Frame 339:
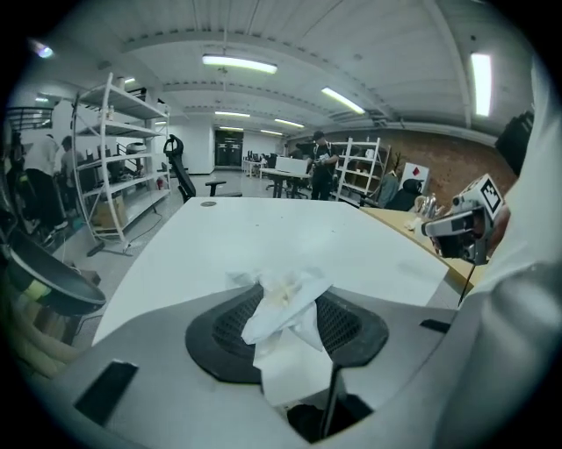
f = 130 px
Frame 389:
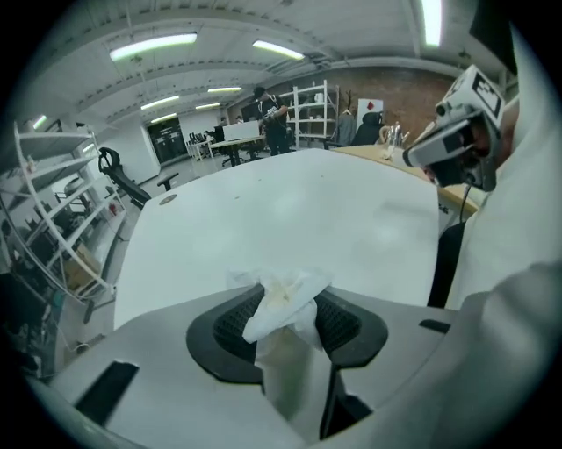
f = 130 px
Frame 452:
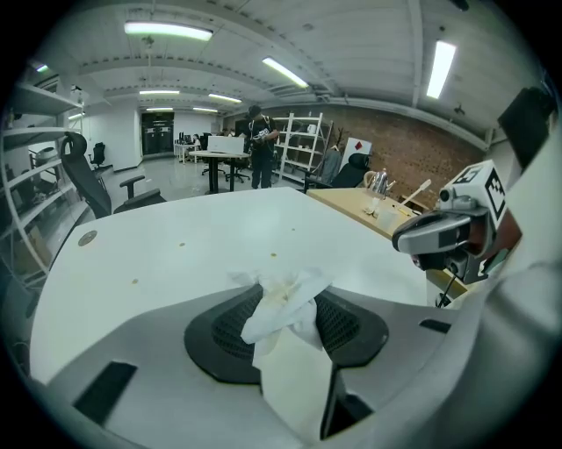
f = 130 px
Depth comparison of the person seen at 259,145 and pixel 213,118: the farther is pixel 213,118.
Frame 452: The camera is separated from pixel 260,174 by 7 feet.
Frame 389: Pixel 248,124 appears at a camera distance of 6 feet.
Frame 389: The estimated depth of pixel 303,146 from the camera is 13 feet.
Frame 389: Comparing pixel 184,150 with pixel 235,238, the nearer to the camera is pixel 235,238.
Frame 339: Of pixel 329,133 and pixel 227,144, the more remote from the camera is pixel 227,144.
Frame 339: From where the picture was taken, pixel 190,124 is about 13 feet away.
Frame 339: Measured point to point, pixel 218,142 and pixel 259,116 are 8 feet apart.
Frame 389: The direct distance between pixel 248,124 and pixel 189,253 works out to 7 feet.
